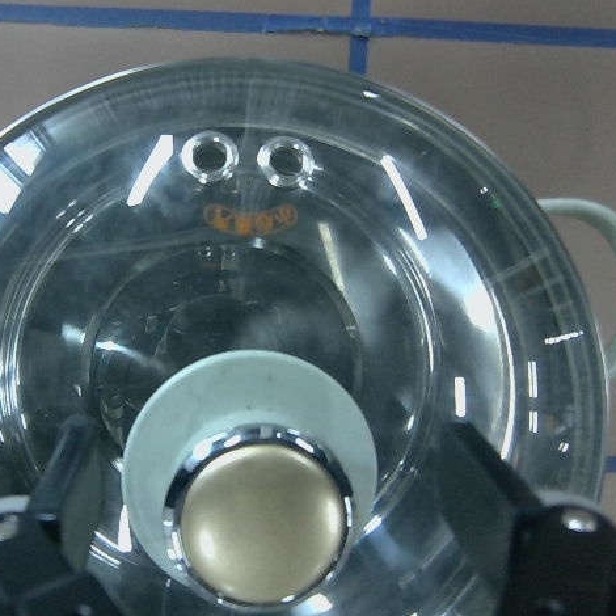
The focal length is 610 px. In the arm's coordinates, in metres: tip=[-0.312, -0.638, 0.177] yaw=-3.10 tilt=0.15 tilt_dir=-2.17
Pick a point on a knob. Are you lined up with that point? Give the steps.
Knob: pixel (268, 515)
Spot straight below the gripper: (268, 449)
Offset right in the image ≈ -0.003 m
Offset up in the image ≈ -0.008 m
Image right, in the arm's axes = (cos(yaw), sin(yaw)) = (cos(-3.10), sin(-3.10)) = (-0.999, -0.042)
Image up, in the arm's axes = (-sin(yaw), cos(yaw)) = (0.042, -0.999)
Move = offset right × image right + offset up × image up = -0.003 × (-0.999, -0.042) + (-0.008) × (0.042, -0.999) = (0.003, 0.008) m
New position = tip + move = (-0.312, -0.638) + (0.003, 0.008) = (-0.309, -0.630) m
Distance to move = √(0.003² + 0.008²) = 0.009 m
Lined up (within 0.02 m)? 0.009 < 0.02, so yes
